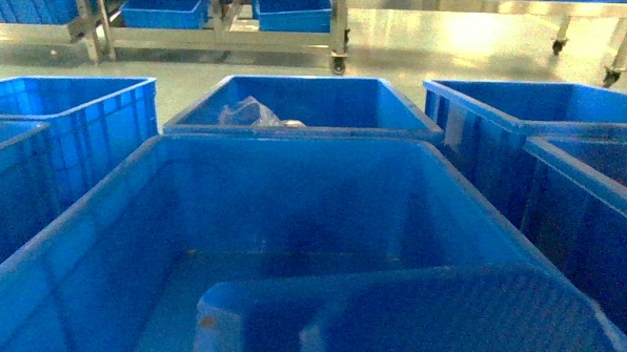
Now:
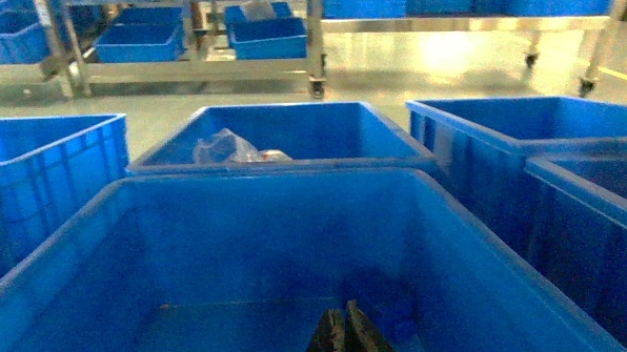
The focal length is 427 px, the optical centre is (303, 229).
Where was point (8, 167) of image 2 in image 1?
[57, 120]
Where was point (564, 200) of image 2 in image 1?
[554, 175]
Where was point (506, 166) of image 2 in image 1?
[508, 144]
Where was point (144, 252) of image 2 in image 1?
[176, 201]
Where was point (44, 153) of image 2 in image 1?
[86, 110]
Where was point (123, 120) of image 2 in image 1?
[153, 84]
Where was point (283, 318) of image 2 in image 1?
[295, 268]
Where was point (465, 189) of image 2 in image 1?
[471, 166]
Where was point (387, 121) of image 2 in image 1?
[402, 97]
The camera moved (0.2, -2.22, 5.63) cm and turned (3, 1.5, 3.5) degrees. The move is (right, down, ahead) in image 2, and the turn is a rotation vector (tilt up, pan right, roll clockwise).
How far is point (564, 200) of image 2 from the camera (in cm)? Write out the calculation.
In image 1: (554, 175)
Lens distortion: small
With the camera's turn undone = (554, 175) rotated by (-3, -1.5, -3.5) degrees = (535, 184)
Disparity in x = 535 - 564 = -29 px
Pixels from centre = 535 - 303 = 232 px
Depth = (focal length * move right - pixels from centre * move ahead) / disparity = (427 * 0.2 - 232 * 5.63) / (-29) = (85.4 - 1306.16) / (-29) = -1220.76 / (-29) = 42.1 cm
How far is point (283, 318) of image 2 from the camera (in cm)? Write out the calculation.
In image 1: (295, 268)
Lens distortion: small
With the camera's turn undone = (295, 268) rotated by (-3, -1.5, -3.5) degrees = (287, 291)
Disparity in y = 291 - 318 = -27 px
Pixels from centre = 291 - 229 = 62 px
Depth = (focal length * move down - pixels from centre * move ahead) / disparity = (427 * (-2.22) - 62 * 5.63) / (-27) = (-947.94 - 349.06) / (-27) = -1297 / (-27) = 48.0 cm
